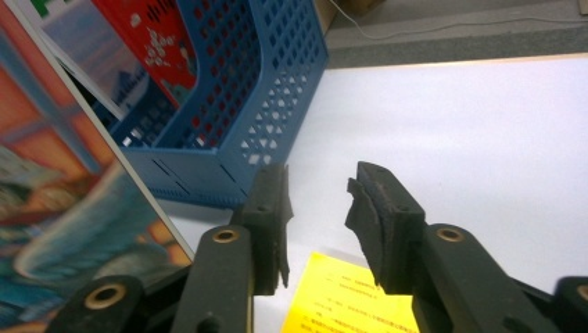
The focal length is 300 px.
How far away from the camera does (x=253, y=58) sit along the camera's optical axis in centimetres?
40.7

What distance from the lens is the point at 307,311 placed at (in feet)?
0.692

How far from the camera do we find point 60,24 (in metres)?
0.287

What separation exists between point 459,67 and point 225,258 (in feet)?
1.191

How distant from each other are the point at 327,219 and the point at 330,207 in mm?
13

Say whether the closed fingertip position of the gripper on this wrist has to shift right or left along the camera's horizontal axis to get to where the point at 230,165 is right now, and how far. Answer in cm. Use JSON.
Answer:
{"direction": "left", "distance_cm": 6.1}

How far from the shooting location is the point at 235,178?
0.259 m

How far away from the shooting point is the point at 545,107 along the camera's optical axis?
269mm

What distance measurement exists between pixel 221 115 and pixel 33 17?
188 millimetres

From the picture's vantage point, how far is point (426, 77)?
343 millimetres

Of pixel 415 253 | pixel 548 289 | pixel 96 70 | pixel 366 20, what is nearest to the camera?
pixel 415 253

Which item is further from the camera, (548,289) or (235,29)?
(235,29)

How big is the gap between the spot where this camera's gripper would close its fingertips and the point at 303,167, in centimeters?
20.9

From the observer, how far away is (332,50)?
166.0 centimetres

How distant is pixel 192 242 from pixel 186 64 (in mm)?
193

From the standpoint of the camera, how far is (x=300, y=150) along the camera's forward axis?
33.8 cm

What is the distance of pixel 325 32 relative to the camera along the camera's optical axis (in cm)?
179.4

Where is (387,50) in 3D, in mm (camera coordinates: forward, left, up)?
(1490, -467, 576)

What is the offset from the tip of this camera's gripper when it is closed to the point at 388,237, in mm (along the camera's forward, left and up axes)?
(-39, -14, -11)

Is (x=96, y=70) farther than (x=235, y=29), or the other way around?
(x=235, y=29)

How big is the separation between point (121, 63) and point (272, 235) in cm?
35.3

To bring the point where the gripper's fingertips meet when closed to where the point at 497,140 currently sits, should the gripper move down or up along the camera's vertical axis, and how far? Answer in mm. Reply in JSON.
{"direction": "up", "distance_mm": 29}

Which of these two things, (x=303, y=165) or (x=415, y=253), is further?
(x=303, y=165)

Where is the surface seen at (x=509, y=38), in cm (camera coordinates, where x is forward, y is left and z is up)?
(126.3, -91.3, 54.3)

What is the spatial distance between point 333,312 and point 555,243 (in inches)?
6.21

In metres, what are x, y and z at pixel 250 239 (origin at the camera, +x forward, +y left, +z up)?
(0.070, 0.010, -0.017)

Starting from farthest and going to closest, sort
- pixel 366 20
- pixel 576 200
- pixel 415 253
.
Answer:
pixel 366 20 → pixel 576 200 → pixel 415 253
